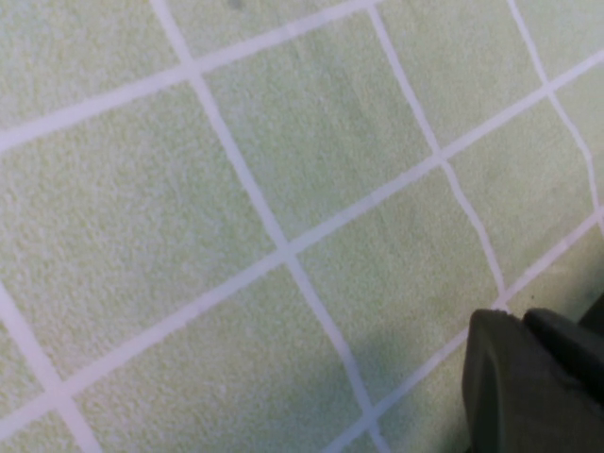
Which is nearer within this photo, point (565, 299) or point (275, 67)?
point (275, 67)

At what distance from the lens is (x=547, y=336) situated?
0.099 metres

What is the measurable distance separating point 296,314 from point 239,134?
37mm

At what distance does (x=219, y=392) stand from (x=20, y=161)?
0.052 meters

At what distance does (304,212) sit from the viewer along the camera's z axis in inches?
4.58

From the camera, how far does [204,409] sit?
0.336 feet

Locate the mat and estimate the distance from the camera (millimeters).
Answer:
(377, 264), 123 millimeters

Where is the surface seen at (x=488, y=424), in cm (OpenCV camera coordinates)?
(3.3, 3.3, 9.8)

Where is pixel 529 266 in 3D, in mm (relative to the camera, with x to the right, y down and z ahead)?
(60, 8, 148)

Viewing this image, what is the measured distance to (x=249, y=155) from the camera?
112 millimetres

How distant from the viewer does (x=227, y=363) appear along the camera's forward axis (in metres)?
0.105

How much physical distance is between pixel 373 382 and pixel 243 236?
4.2cm

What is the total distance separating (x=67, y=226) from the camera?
0.095m

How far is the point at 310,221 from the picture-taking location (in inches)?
4.59

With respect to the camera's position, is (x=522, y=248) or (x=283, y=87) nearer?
(x=283, y=87)

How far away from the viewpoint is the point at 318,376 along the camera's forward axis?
0.114 m

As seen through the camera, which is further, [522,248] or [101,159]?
[522,248]

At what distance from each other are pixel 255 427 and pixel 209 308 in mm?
24
